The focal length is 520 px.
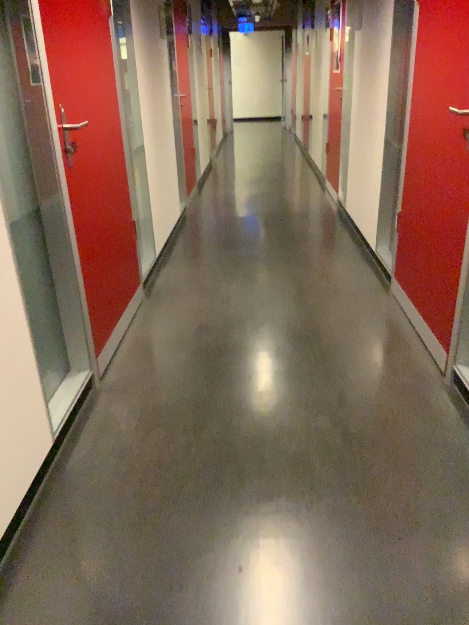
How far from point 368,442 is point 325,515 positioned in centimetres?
39

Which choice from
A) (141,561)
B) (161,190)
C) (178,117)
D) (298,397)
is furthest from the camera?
(178,117)

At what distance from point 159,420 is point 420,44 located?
80.7 inches

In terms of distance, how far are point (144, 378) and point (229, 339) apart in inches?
20.1

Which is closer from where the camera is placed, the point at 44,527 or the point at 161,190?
the point at 44,527

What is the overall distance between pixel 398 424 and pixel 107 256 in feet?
4.88

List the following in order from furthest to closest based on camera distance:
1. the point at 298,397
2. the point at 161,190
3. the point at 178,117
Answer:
the point at 178,117, the point at 161,190, the point at 298,397

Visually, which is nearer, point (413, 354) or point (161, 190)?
point (413, 354)

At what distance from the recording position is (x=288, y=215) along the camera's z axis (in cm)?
488

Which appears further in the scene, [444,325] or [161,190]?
[161,190]

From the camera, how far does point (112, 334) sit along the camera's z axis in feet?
8.48

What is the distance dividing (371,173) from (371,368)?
6.01ft

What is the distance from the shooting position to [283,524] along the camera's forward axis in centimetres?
153

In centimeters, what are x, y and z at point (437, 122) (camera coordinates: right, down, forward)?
(87, -78, 222)

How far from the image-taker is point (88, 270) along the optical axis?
7.19 ft

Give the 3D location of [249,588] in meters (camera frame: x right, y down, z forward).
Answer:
(0.04, 0.73, 1.35)

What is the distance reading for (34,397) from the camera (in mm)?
1616

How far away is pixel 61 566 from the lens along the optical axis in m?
1.43

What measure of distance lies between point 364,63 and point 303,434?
2.92 meters

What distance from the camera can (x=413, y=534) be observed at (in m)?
1.49

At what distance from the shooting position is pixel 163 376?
92.1 inches

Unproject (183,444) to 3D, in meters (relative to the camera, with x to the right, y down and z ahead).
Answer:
(-0.18, 0.50, 1.90)

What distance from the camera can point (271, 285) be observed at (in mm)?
3277
